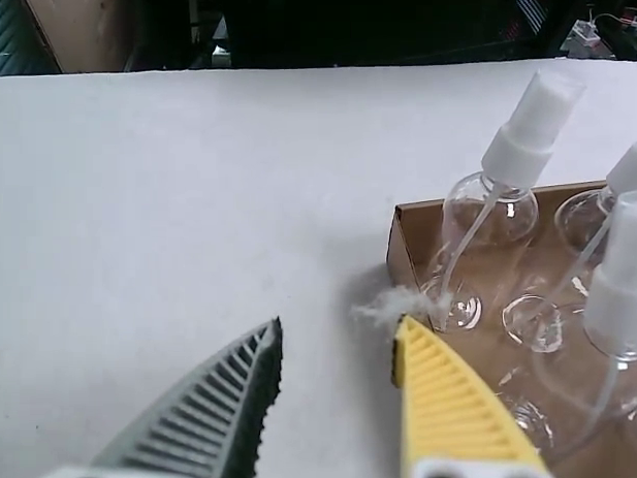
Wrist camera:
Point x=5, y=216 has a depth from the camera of 32.4 cm.
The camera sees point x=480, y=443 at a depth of 9.2 cm.
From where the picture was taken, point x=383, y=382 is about 24.9 cm away.
